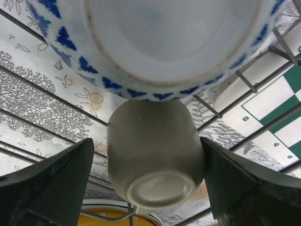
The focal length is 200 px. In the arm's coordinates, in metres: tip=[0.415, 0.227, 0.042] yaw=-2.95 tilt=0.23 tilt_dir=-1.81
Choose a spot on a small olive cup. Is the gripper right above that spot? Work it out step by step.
Small olive cup: pixel (155, 155)
Going straight down, the gripper lands at: (145, 140)
Offset right in the image ≈ 0.002 m
Offset up in the image ≈ 0.029 m (measured in the arm's xy plane; from this camera angle, the point appears below the landing spot)
Image right, in the arm's axes = (cos(yaw), sin(yaw)) = (cos(-2.95), sin(-2.95)) = (-0.982, -0.190)
Image up, in the arm's axes = (-sin(yaw), cos(yaw)) = (0.190, -0.982)
Move = offset right × image right + offset up × image up = 0.002 × (-0.982, -0.190) + 0.029 × (0.190, -0.982) = (0.004, -0.029) m
New position = tip + move = (0.415, 0.227) + (0.004, -0.029) = (0.419, 0.198) m
Distance to move = √(0.004² + (-0.029)²) = 0.029 m
Lined up (within 0.02 m)? 0.029 ≥ 0.02, so no
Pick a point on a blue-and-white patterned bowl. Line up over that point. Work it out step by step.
Blue-and-white patterned bowl: pixel (157, 42)
Going straight down, the gripper lands at: (145, 140)
Offset right in the image ≈ 0.001 m
Offset up in the image ≈ 0.085 m
Image right, in the arm's axes = (cos(yaw), sin(yaw)) = (cos(-2.95), sin(-2.95)) = (-0.982, -0.190)
Image up, in the arm's axes = (-sin(yaw), cos(yaw)) = (0.190, -0.982)
Move = offset right × image right + offset up × image up = 0.001 × (-0.982, -0.190) + 0.085 × (0.190, -0.982) = (0.015, -0.084) m
New position = tip + move = (0.415, 0.227) + (0.015, -0.084) = (0.430, 0.143) m
Distance to move = √(0.015² + (-0.084)²) = 0.085 m
Lined up to begin with (within 0.02 m)? 0.085 ≥ 0.02, so no
